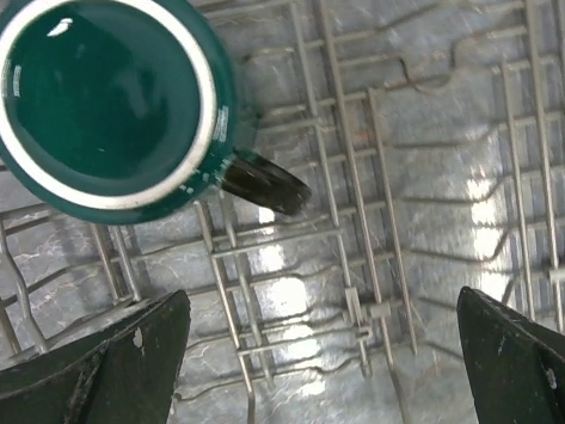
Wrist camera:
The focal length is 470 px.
> After a horizontal flip of this photo, the gripper would be on which side of the dark green mug: right or left?
left
> If this photo were rotated 180 degrees, would the dish rack near (490, 118) end up left of centre?
yes
